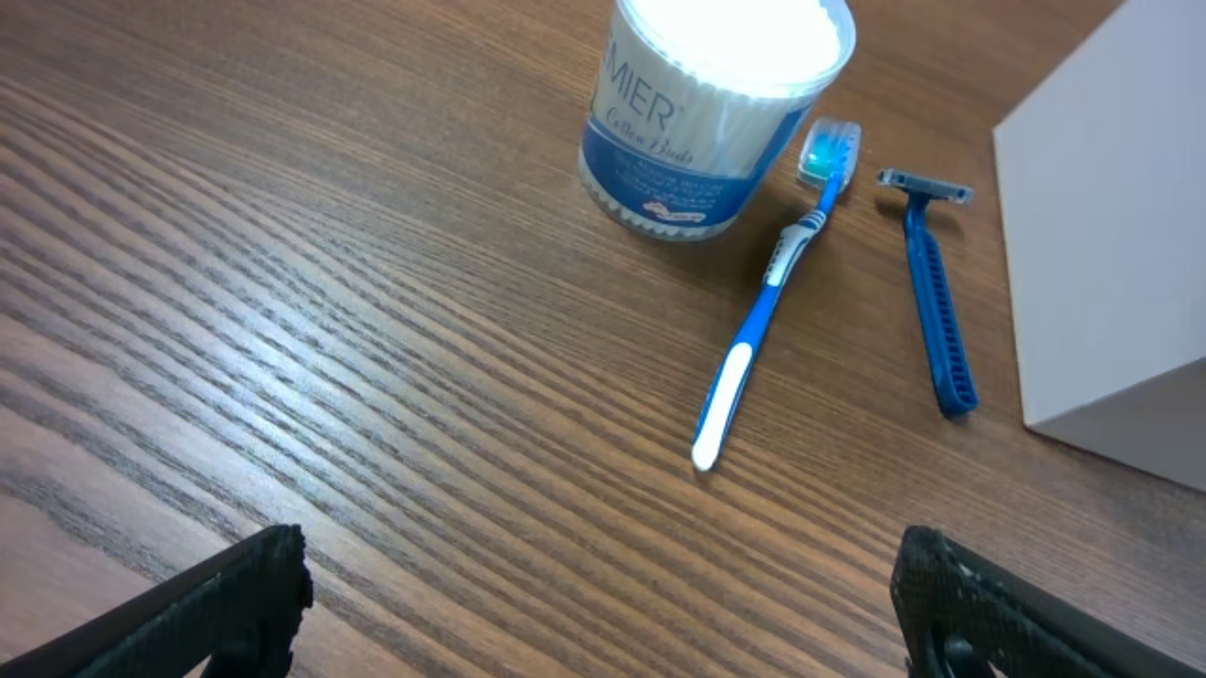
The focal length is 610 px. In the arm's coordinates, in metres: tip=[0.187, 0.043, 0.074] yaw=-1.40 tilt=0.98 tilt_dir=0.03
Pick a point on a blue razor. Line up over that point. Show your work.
Blue razor: pixel (928, 189)
Going straight down, the gripper lands at: (530, 610)
Error right in the image ≈ 0.163 m
Error up in the image ≈ 0.176 m
Image right, in the arm's axes = (cos(yaw), sin(yaw)) = (cos(-1.40), sin(-1.40)) = (0.170, -0.985)
Image up, in the arm's axes = (-sin(yaw), cos(yaw)) = (0.985, 0.170)
Move = error right · image right + error up · image up = 0.163 · (0.170, -0.985) + 0.176 · (0.985, 0.170) = (0.201, -0.131) m
New position = tip + move = (0.187, 0.043) + (0.201, -0.131) = (0.388, -0.088) m
Length of the move = √(0.201² + (-0.131)²) = 0.240 m
Lined up already (within 0.02 m)? 0.240 ≥ 0.02, so no
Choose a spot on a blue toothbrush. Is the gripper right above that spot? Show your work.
Blue toothbrush: pixel (831, 144)
Going straight down, the gripper lands at: (530, 610)
Error right in the image ≈ 0.122 m
Error up in the image ≈ 0.198 m
Image right, in the arm's axes = (cos(yaw), sin(yaw)) = (cos(-1.40), sin(-1.40)) = (0.170, -0.985)
Image up, in the arm's axes = (-sin(yaw), cos(yaw)) = (0.985, 0.170)
Move = error right · image right + error up · image up = 0.122 · (0.170, -0.985) + 0.198 · (0.985, 0.170) = (0.216, -0.087) m
New position = tip + move = (0.187, 0.043) + (0.216, -0.087) = (0.403, -0.044) m
Length of the move = √(0.216² + (-0.087)²) = 0.233 m
Lined up (within 0.02 m)? 0.233 ≥ 0.02, so no
